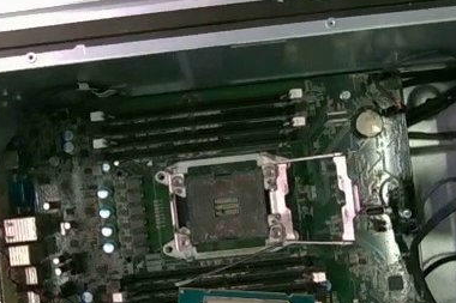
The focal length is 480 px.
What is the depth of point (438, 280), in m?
0.372
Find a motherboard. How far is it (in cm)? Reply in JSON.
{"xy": [269, 186], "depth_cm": 35.8}
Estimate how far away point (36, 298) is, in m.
0.351
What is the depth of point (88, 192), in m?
0.365
